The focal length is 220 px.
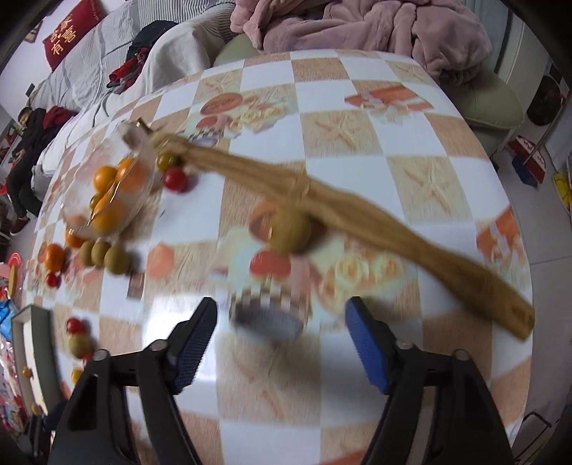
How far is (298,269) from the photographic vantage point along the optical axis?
0.135 meters

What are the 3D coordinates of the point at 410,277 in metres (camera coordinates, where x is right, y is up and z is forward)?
(0.082, -0.021, 0.121)

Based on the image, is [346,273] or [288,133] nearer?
[346,273]

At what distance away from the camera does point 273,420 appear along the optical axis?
0.104 meters

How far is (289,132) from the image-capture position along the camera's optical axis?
0.177 meters

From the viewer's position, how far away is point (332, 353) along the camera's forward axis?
0.115 meters

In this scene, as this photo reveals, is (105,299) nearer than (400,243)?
No

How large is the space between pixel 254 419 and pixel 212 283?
95 millimetres

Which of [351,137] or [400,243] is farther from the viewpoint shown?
[351,137]

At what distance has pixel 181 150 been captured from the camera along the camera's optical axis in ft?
0.602

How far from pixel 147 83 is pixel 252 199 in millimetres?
691

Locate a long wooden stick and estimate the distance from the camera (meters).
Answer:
(393,229), 0.123 meters

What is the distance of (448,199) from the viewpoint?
0.132 metres

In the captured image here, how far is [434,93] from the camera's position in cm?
17.0

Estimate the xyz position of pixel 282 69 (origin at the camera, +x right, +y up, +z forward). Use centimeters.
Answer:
(0.3, 22.3, 21.5)

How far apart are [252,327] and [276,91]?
0.234 meters

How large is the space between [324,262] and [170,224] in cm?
12.4

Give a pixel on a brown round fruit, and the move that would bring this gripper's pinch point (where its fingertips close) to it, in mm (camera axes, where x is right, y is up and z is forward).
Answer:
[290, 232], offset (4, 43, -6)

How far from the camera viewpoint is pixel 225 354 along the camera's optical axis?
123 millimetres
